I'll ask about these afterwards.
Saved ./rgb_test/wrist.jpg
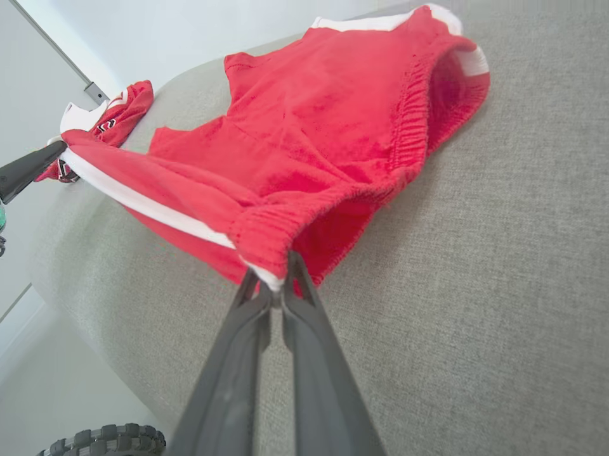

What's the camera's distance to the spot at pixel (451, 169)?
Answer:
17.8 centimetres
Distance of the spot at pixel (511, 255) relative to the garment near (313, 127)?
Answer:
15.1 centimetres
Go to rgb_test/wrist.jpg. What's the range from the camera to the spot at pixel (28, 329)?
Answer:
108.3 centimetres
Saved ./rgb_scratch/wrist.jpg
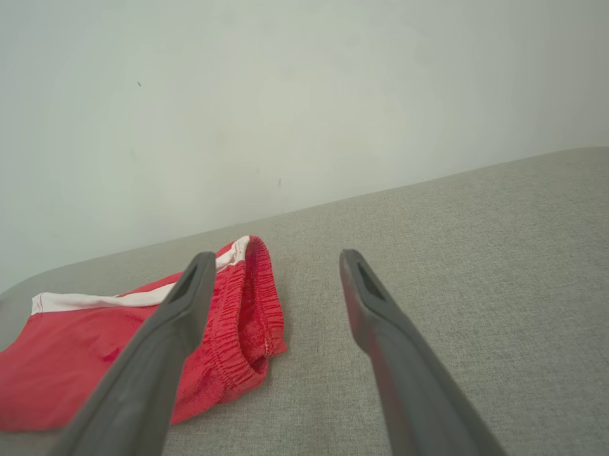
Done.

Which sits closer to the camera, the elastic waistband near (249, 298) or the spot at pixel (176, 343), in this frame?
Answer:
the spot at pixel (176, 343)
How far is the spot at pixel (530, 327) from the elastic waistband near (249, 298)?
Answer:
18.3 centimetres
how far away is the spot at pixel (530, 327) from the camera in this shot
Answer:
19.1 centimetres
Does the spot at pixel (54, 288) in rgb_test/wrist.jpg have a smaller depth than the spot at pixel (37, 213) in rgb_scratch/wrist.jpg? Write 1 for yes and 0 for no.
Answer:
1
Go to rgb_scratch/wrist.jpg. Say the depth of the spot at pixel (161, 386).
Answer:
6.4 centimetres
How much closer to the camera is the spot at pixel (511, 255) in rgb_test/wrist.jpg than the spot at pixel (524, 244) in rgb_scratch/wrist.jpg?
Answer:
11.6 centimetres
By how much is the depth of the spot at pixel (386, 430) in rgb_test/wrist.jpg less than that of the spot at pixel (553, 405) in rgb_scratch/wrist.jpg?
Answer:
2.6 centimetres
